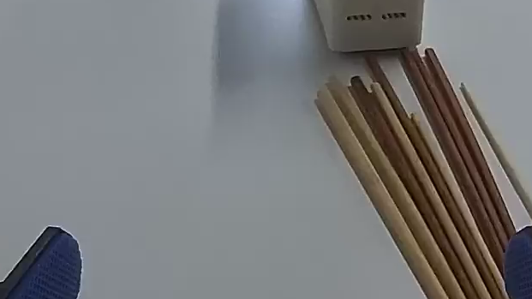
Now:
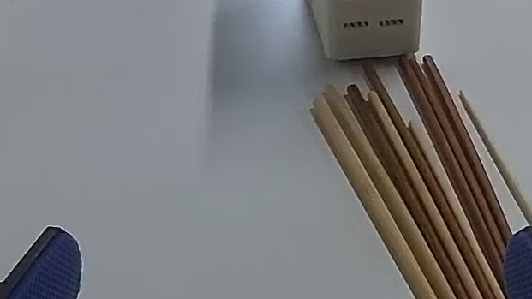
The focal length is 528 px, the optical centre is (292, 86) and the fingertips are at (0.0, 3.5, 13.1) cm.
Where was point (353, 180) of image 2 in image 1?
[357, 170]
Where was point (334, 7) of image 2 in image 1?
[338, 0]
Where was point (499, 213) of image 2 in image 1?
[500, 202]
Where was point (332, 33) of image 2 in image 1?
[336, 26]
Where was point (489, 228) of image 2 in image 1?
[490, 215]
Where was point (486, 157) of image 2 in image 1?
[486, 147]
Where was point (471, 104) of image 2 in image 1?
[472, 95]
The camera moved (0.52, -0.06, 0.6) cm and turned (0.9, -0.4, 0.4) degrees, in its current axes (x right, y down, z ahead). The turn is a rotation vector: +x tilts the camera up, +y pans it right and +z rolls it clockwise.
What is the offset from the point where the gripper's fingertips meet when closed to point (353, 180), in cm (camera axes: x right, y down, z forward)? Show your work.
In image 1: (357, 170)
Lens distortion: small
Corrected for the turn = (357, 170) rotated by (-0.9, 0.4, -0.4) degrees = (362, 178)
Disparity in x = 362 - 353 = 9 px, too small to triangulate
Depth ~ 28.4 cm
Right of the camera = (x - centre x) * depth / focal length = (353 - 292) * 28.4 / 528 = 3.3 cm
Down from the camera = (y - centre y) * depth / focal length = (180 - 86) * 28.4 / 528 = 5.1 cm
From the fingertips = (right, down, depth) - fingertips = (3.3, 5.1, 28.4) - (0.0, 3.5, 13.1) = (3.3, 1.6, 15.3) cm
Between the fingers? no
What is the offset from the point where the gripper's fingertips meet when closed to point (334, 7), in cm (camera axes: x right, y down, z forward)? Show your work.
In image 1: (338, 0)
Lens distortion: small
Corrected for the turn = (338, 0) rotated by (-0.9, 0.4, -0.4) degrees = (341, 8)
Disparity in x = 341 - 334 = 7 px, too small to triangulate
Depth ~ 37.4 cm
Right of the camera = (x - centre x) * depth / focal length = (334 - 292) * 37.4 / 528 = 3.0 cm
Down from the camera = (y - centre y) * depth / focal length = (7 - 86) * 37.4 / 528 = -5.6 cm
From the fingertips = (right, down, depth) - fingertips = (3.0, -5.6, 37.4) - (0.0, 3.5, 13.1) = (3.0, -9.1, 24.3) cm
Between the fingers? no
